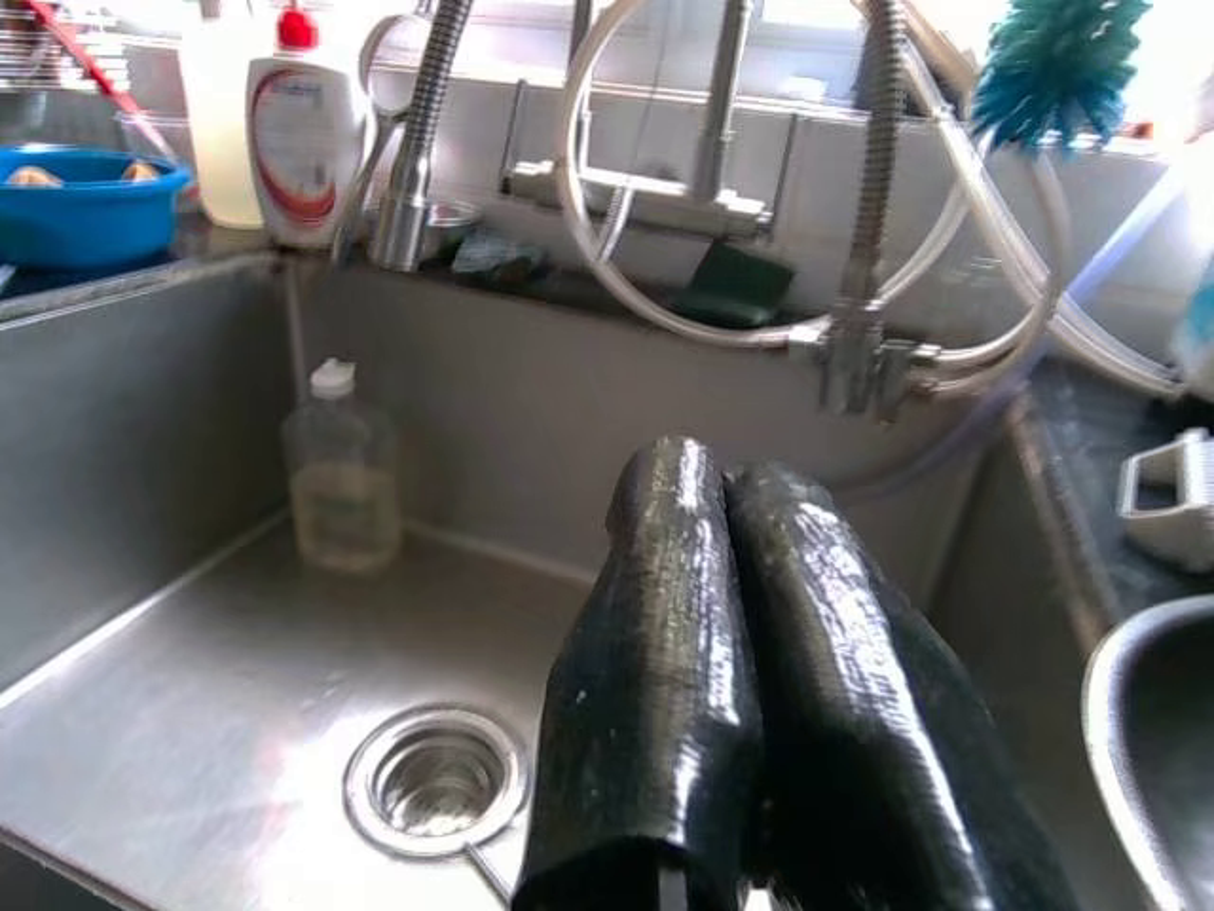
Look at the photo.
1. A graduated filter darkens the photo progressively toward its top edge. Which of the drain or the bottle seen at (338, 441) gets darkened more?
the bottle
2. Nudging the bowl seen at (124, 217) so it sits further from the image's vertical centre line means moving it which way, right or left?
left
